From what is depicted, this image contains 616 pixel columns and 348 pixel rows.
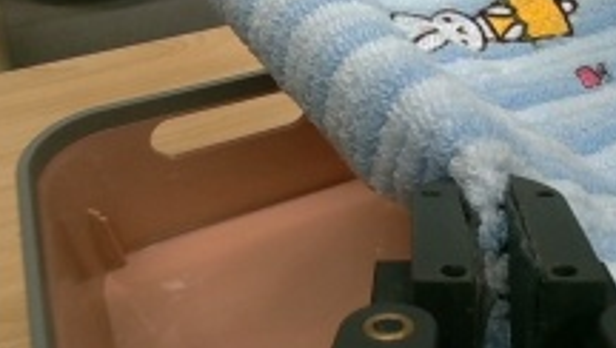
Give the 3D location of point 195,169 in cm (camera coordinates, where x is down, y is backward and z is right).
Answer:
(-0.2, -34.6, -5.8)

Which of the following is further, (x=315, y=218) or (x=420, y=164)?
(x=315, y=218)

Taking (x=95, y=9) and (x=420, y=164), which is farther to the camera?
(x=95, y=9)

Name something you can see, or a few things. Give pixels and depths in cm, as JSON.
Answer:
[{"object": "smooth matt plastic tub", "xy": [72, 223], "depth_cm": 31.7}]

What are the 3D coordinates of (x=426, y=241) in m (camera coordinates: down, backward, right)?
(0.010, -0.087, 0.017)

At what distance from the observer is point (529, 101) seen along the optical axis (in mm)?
167

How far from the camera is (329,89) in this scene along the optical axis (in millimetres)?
142

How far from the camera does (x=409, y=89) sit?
0.127 m

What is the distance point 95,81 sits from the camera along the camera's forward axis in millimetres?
497

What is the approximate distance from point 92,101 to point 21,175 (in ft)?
0.684

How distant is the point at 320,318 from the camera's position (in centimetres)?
31.6

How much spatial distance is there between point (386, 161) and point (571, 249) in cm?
5.7

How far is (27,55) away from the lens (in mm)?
1650

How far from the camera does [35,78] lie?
1.650ft

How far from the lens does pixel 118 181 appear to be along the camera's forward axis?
1.090 feet

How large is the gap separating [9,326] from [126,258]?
0.062 metres

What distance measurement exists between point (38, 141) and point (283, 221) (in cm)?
13.2

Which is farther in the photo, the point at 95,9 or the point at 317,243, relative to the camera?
the point at 95,9
